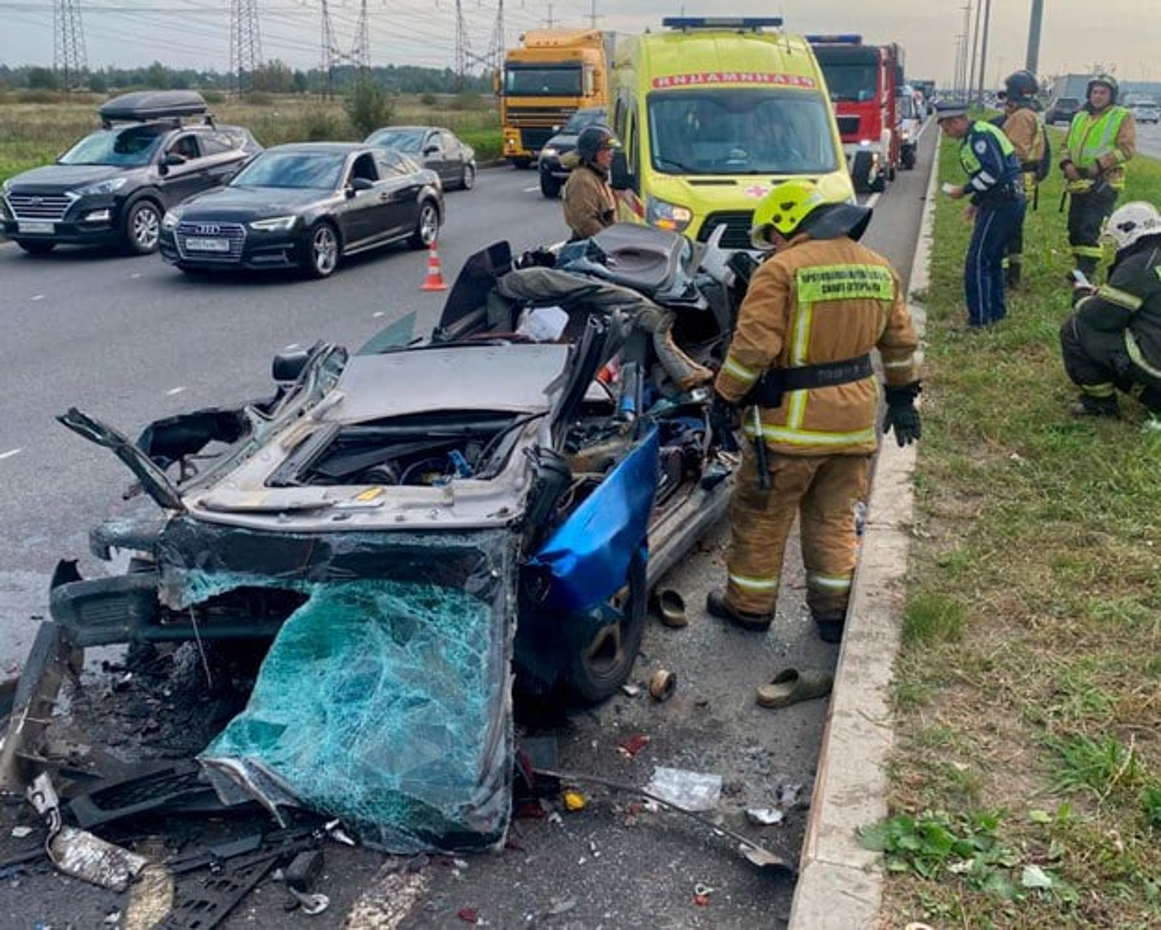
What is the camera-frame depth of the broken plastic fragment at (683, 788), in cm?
379.1
